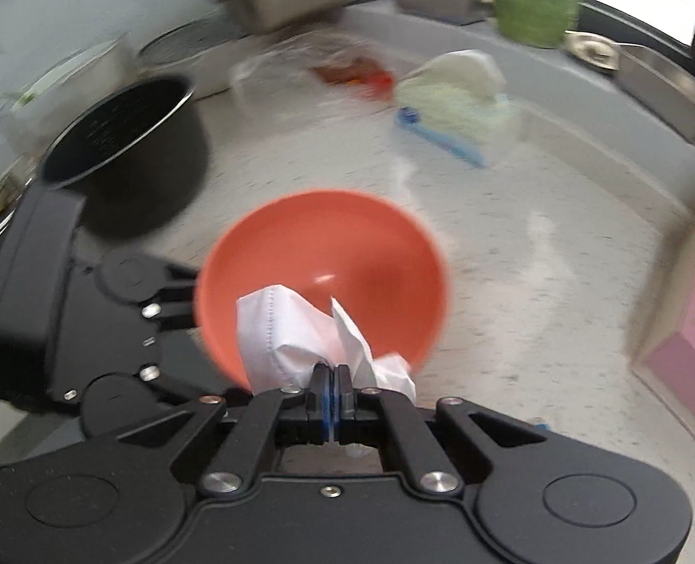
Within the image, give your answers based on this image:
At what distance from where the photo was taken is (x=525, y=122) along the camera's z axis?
0.37 m

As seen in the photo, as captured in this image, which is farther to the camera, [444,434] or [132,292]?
[132,292]

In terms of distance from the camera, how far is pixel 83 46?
1.569 ft

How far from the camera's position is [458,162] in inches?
14.78

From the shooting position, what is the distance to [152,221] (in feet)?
1.15

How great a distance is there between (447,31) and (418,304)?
0.38 metres

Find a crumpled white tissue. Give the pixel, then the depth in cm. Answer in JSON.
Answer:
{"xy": [290, 342], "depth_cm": 13.3}

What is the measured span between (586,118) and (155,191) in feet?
1.53

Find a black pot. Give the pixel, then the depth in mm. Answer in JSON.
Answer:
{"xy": [132, 154], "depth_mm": 279}

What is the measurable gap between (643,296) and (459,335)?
0.20 metres

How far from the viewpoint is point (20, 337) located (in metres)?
0.10

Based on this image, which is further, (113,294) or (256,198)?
(256,198)

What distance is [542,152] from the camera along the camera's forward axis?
1.234 feet

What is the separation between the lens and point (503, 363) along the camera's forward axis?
0.824 feet

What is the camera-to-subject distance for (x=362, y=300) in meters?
0.25

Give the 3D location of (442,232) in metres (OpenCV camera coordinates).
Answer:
(0.086, -0.045, 0.324)

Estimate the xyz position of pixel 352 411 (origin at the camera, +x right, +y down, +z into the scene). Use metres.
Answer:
(0.002, 0.035, 0.095)

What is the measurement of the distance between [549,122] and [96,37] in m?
0.80

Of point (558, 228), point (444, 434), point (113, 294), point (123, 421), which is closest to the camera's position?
point (444, 434)
